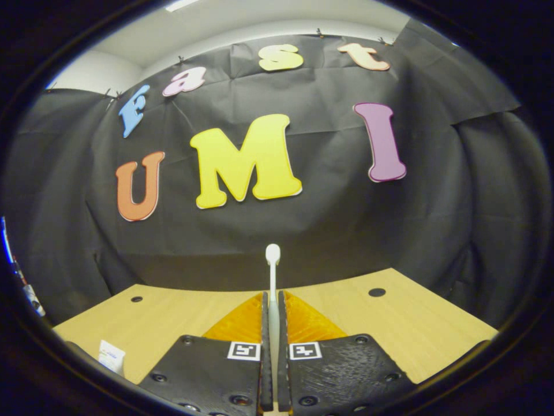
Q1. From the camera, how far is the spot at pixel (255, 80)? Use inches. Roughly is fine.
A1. 23 inches

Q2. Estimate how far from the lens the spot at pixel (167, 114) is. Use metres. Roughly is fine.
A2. 0.61 metres

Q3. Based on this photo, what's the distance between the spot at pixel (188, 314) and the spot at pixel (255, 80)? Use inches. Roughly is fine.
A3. 38 inches

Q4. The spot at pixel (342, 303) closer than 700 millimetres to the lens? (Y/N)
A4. Y

